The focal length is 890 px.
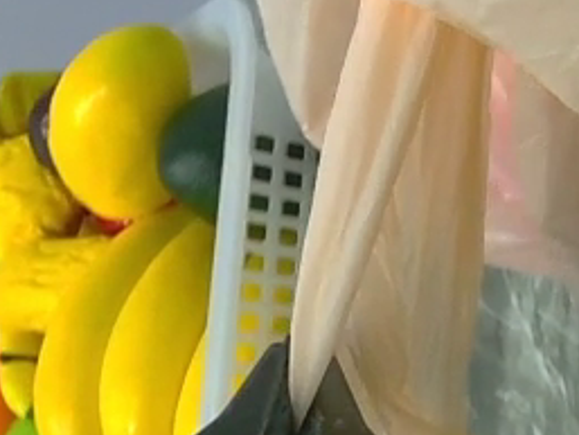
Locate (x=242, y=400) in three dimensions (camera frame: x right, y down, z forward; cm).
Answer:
(-0.6, 2.4, 11.6)

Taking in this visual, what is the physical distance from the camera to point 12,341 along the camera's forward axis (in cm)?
47.3

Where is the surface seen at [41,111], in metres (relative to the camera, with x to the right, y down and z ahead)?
(-0.122, -0.052, 0.448)

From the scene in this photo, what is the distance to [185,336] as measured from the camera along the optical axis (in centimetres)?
32.8

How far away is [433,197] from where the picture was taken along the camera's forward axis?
139mm

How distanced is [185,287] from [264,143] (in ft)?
0.235

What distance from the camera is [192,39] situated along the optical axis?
0.343m

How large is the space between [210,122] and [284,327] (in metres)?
0.079

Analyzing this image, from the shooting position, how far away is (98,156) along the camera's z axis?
0.353 m

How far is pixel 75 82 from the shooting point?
346 mm

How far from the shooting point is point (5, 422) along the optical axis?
511 millimetres

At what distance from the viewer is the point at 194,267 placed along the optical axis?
0.348 metres

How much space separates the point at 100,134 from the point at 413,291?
0.228 m

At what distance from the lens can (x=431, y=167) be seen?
0.138m

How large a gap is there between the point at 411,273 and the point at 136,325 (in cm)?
21.3

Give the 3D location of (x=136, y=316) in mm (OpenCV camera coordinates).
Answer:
(-58, 38, 339)
